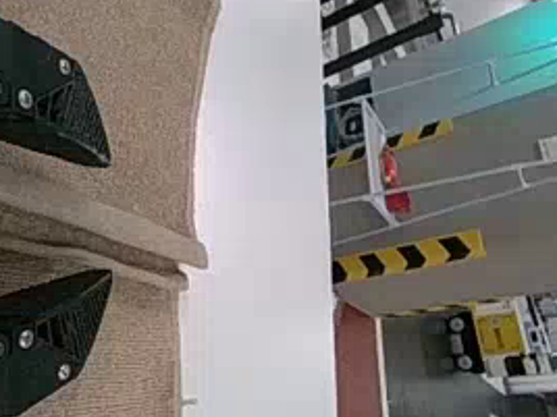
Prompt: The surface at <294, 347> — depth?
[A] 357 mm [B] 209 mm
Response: A

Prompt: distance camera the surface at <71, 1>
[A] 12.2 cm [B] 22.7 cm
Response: B

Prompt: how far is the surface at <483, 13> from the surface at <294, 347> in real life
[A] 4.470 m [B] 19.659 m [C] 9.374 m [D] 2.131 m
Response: C

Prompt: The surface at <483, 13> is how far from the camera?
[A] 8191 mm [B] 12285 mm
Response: A

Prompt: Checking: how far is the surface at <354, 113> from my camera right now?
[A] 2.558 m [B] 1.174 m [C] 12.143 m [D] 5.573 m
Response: A

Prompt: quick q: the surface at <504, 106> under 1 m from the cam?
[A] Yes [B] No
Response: B

